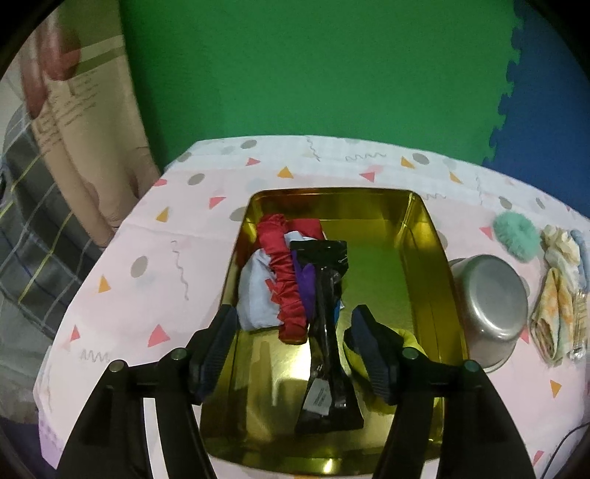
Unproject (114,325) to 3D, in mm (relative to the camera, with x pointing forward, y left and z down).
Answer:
(193, 208, 88)

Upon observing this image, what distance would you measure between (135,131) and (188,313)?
0.442 m

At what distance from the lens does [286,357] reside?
6.67 inches

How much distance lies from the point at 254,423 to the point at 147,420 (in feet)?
0.350

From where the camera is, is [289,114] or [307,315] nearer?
[307,315]

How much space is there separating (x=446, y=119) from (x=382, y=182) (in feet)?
0.645

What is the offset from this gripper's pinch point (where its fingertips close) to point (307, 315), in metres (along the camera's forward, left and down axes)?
(0.038, -0.011, 0.015)

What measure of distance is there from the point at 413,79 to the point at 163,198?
0.460 m

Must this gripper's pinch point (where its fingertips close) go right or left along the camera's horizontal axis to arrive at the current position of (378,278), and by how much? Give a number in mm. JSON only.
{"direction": "right", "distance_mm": 81}

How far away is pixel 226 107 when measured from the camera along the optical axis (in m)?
0.384

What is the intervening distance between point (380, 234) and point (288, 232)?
10.3 cm

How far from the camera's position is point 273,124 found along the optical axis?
39.3 centimetres

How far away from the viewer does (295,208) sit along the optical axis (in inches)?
9.33

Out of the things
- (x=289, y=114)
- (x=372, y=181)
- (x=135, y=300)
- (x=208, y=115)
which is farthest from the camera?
(x=208, y=115)

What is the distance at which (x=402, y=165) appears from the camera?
12.25 inches

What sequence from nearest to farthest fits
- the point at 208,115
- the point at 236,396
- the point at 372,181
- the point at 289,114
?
the point at 236,396
the point at 372,181
the point at 289,114
the point at 208,115

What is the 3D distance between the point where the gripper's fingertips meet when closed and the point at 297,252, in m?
0.068

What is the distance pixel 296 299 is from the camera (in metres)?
0.179

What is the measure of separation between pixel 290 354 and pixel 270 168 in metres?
0.268

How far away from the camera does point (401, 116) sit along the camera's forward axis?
31.1 cm

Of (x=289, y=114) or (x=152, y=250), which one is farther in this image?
(x=289, y=114)

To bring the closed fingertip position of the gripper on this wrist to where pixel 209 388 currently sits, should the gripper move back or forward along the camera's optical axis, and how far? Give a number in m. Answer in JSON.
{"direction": "back", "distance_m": 0.062}

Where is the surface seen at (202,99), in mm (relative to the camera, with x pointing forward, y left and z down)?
(375, 193, -320)

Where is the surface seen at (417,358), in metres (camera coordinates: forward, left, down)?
(0.069, -0.046, 0.040)

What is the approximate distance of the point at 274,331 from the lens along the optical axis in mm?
184

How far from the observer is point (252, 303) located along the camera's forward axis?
18.0 cm

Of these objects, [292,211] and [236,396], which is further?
[292,211]
